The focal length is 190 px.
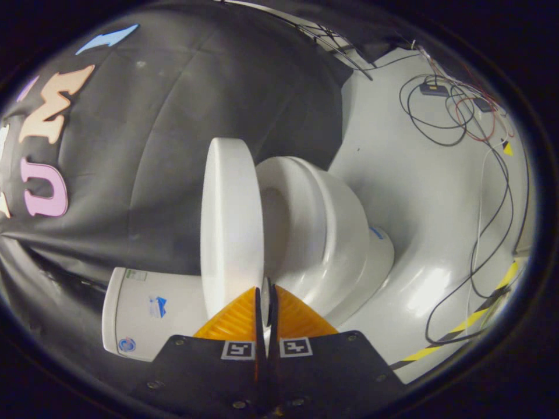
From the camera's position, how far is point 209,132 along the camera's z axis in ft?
1.846

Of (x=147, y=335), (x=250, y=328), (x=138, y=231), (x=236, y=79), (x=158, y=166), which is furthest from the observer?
(x=138, y=231)

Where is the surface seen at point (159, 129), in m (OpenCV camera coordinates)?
(-0.387, -0.313, 0.490)

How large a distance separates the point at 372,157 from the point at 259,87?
1.604 feet

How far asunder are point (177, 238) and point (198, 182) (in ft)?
0.995

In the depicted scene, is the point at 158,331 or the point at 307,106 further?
the point at 307,106

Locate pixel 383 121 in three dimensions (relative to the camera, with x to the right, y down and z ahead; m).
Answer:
(0.403, -0.384, 0.578)

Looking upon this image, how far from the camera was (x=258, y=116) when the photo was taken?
23.23 inches

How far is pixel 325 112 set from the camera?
0.677m

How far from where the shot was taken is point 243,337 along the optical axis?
73 mm

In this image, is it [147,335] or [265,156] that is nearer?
[147,335]

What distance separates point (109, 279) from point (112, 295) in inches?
14.47

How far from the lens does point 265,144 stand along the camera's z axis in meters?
0.657

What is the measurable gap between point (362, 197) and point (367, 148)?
22.7 centimetres

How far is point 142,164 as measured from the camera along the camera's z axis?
0.522 m

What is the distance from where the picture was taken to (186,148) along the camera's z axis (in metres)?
0.560

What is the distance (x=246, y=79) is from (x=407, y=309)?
3.036ft

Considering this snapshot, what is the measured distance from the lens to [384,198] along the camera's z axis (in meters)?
0.547

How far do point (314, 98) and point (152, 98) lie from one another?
591 millimetres

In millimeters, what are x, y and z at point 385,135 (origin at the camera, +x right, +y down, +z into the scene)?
(390, -307, 568)

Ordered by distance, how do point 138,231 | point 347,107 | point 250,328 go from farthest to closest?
point 347,107 → point 138,231 → point 250,328

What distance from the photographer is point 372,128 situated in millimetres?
629

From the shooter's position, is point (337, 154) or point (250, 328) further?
point (337, 154)
